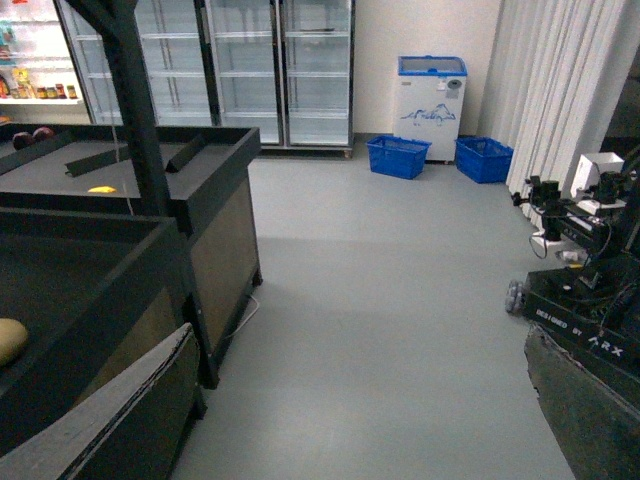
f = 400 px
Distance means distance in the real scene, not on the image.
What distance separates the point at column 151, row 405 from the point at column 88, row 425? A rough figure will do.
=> 12 mm
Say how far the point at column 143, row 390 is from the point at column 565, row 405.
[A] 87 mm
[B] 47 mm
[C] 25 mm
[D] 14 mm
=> [A]
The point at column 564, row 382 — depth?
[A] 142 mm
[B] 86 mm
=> [B]
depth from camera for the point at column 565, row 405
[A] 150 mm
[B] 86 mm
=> [B]
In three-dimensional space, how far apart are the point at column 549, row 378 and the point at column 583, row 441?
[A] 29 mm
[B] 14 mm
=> [B]
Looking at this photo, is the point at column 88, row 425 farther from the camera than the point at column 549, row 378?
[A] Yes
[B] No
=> [B]
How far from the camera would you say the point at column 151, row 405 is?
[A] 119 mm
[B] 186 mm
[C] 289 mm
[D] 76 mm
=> [D]
